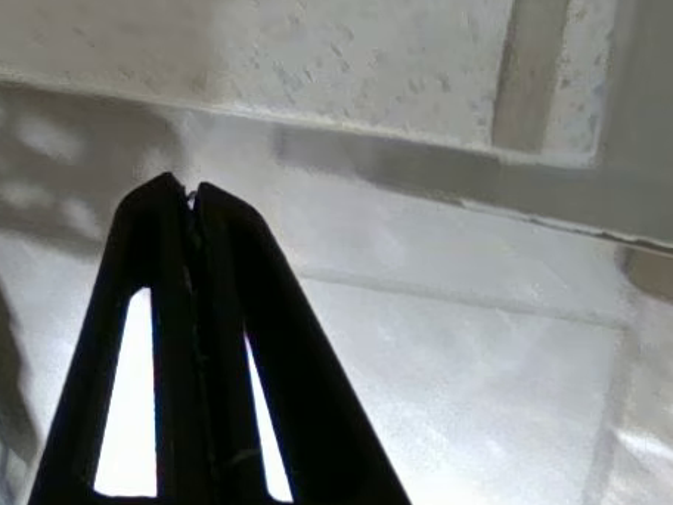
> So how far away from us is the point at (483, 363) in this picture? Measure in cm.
133.0 centimeters.
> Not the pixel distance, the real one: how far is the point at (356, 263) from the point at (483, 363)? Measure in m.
0.258 meters.
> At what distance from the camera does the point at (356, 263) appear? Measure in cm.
118.2 centimeters.
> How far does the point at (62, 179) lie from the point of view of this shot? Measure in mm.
1291 millimeters.
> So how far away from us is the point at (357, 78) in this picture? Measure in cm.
33.3 centimeters.
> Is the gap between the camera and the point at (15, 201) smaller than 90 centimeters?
No.
